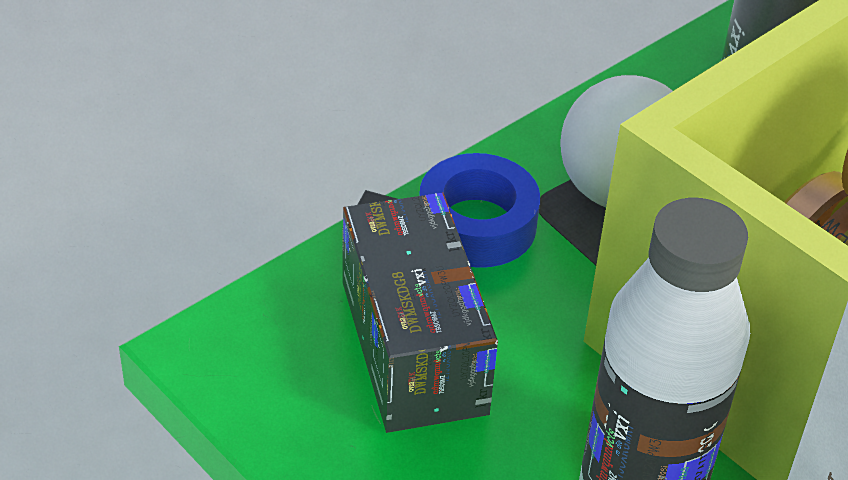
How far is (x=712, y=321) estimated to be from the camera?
1.701 ft

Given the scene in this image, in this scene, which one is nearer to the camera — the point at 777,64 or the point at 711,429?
the point at 711,429

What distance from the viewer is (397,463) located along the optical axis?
0.620 m

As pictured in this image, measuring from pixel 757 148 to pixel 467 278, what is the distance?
13.0cm

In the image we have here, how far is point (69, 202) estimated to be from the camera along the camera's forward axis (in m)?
1.568

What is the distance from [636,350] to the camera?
0.529m

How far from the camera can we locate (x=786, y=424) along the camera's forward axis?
1.937ft

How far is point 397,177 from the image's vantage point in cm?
161.3

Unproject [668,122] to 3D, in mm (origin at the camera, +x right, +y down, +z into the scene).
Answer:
(89, -43, 583)

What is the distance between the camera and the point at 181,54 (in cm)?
173.6

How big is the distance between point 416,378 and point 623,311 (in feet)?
0.350

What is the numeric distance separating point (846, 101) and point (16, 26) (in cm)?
125.8

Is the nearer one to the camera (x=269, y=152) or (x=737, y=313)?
(x=737, y=313)

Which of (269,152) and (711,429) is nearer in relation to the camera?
(711,429)

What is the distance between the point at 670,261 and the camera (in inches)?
19.91

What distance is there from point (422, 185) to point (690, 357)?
0.210m

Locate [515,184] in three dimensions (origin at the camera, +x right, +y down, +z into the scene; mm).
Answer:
(40, -24, 706)
